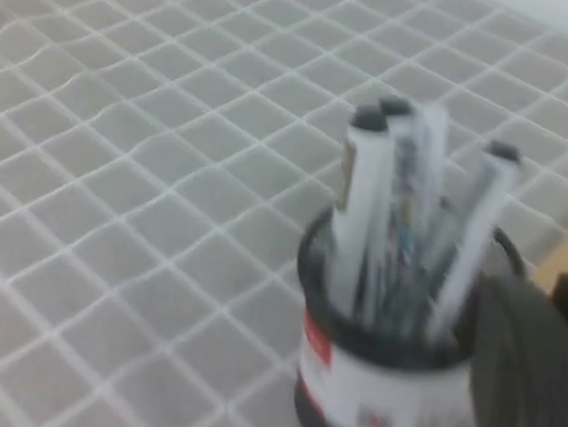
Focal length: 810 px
[request] Checking: how far is the surface at (552, 120) from the surface at (333, 194)?
[reply] Just about 7.1 in.
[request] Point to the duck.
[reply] I'd need a view that shows the duck, and this one doesn't.
[request] Find a pen holder. Give the pixel, then the depth in inches.
[reply] (380, 392), 13.3 in
[request] nearer the camera? the surface at (351, 50) or the surface at (369, 184)
[reply] The surface at (369, 184).
